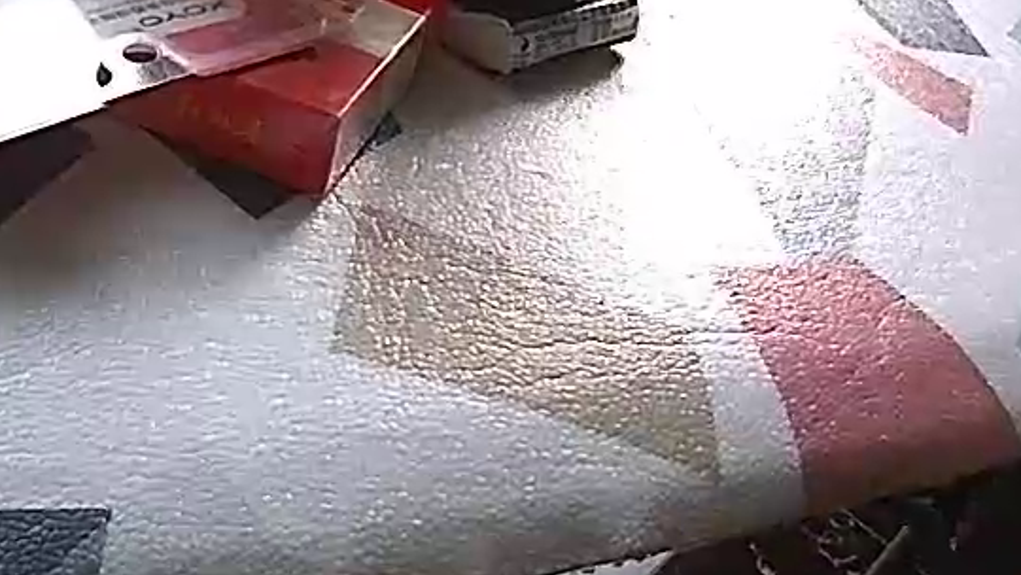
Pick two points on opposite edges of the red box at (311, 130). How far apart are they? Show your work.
True size ~ 3.1 cm
Endpoints: (281, 59), (334, 185)
Size in pixels = sqrt((334 - 281)**2 + (185 - 59)**2) = 137 px
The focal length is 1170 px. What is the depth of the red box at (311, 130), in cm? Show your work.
Distance = focal length * true size / size in pixels = 1170 * 3.1 / 137 = 26.5 cm
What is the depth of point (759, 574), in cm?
85.9
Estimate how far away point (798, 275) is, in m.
0.290
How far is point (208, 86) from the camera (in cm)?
26.3
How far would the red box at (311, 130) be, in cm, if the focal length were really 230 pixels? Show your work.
Distance = focal length * true size / size in pixels = 230 * 3.1 / 137 = 5.2 cm
